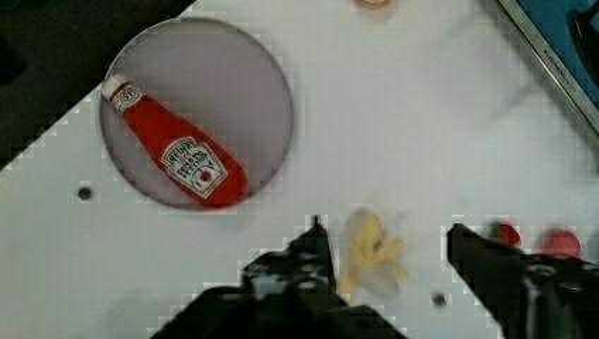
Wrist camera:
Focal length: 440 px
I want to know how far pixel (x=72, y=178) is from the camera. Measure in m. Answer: 0.568
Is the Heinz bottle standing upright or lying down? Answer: The Heinz bottle is lying down.
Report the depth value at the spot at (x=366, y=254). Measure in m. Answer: 0.590
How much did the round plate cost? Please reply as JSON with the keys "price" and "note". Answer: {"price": null, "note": "The photo doesn't show what the plate cost, so I can't tell."}
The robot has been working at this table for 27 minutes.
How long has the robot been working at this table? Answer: 27 minutes
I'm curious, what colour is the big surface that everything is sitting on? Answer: The big surface is white.
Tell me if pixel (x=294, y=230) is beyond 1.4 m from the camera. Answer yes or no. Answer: no
